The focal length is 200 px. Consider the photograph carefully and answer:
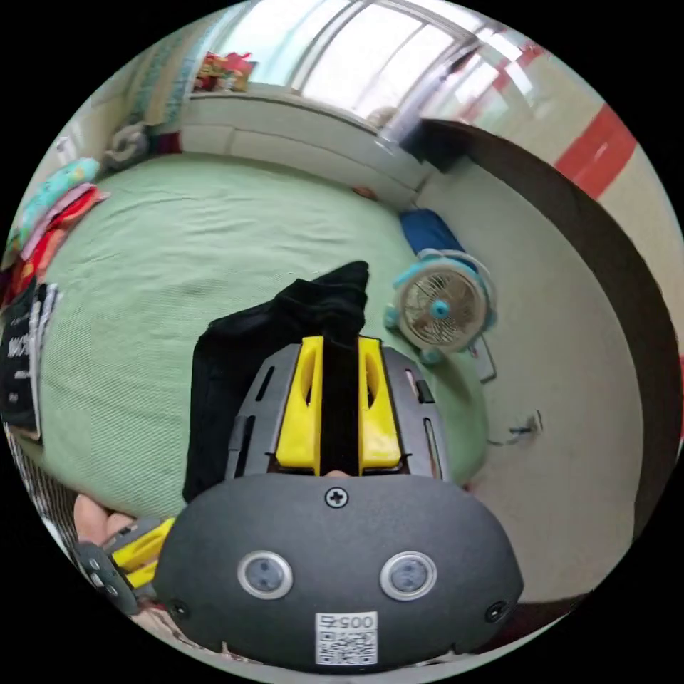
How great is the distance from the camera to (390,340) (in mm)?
446
